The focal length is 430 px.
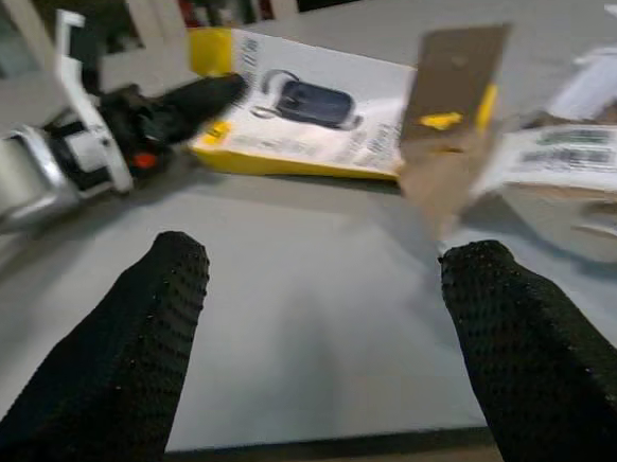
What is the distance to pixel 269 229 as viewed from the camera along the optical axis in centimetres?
25.4

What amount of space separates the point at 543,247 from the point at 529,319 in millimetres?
129

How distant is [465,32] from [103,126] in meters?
0.219

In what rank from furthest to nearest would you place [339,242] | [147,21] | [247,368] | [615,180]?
[147,21] → [339,242] → [247,368] → [615,180]

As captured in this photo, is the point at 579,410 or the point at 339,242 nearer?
the point at 579,410

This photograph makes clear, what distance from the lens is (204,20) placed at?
1.097 meters

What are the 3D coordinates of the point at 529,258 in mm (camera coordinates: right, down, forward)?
(93, 11, 183)

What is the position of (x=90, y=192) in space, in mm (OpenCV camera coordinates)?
(-147, -26, 285)

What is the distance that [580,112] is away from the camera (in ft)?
0.787

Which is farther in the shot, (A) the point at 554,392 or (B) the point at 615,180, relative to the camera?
(B) the point at 615,180

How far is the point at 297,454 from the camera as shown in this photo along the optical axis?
0.154m

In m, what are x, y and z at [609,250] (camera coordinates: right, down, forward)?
(0.113, 0.007, 0.163)

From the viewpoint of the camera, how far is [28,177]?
25.5 centimetres

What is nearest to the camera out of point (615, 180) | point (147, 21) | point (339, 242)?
point (615, 180)

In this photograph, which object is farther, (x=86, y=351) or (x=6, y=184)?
(x=6, y=184)

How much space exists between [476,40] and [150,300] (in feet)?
0.689

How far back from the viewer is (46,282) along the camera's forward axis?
25.3cm

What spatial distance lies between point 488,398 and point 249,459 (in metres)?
0.104

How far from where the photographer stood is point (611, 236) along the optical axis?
6.11 inches

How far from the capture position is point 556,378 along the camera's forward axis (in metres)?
0.064

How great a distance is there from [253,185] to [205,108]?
0.065 m

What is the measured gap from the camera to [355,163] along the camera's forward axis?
0.870 feet

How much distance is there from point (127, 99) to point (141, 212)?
7.7 cm
